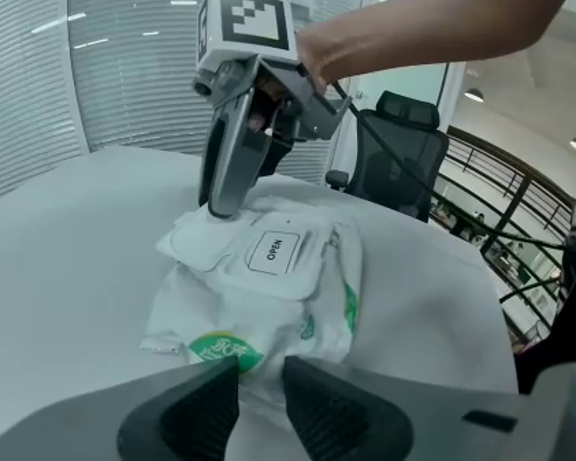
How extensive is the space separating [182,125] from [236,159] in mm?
733

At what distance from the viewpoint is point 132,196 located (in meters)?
0.29

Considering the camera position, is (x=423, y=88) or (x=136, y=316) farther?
(x=423, y=88)

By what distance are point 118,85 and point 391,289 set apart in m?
0.91

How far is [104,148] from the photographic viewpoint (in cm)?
55.6

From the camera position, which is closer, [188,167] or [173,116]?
[188,167]

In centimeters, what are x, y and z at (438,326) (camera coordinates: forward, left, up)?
(17.0, -15.1, -8.9)

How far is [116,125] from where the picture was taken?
55.2 cm

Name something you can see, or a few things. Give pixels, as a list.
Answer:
- white plastic lid (274, 255)

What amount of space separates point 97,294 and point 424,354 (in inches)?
11.88

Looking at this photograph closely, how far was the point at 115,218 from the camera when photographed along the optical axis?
0.787 ft

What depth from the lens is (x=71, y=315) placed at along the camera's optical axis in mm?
116

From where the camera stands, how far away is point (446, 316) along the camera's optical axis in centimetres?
18.0

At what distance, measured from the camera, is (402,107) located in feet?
3.44

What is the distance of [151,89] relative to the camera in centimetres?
55.6

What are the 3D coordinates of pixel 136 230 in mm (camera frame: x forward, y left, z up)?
(223, 192, 4)

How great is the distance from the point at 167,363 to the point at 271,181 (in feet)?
1.10

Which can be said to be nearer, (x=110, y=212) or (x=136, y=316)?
(x=136, y=316)
